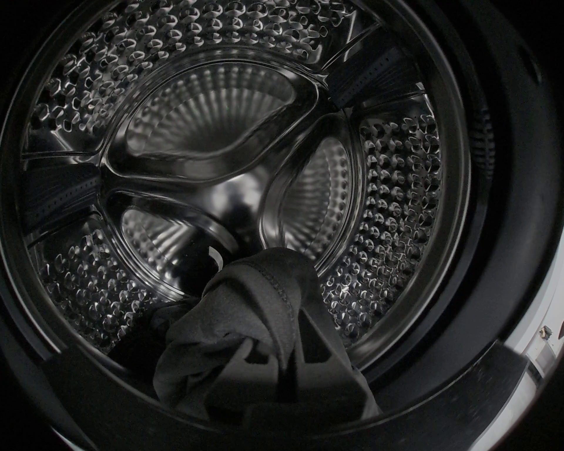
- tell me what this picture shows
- it's a dim view into a shiny metal washing machine or dryer drum, with a dark grey piece of fabric at the bottom and what looks like a gripper in front of it.
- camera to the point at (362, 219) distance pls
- approximately 30.5cm
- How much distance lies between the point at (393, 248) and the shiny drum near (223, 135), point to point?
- approximately 33.3cm
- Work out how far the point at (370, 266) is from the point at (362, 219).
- approximately 10.1cm
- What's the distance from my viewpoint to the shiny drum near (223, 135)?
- approximately 19.9cm
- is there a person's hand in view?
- no, there's no hand in the picture.
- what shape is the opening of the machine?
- round, like a circle
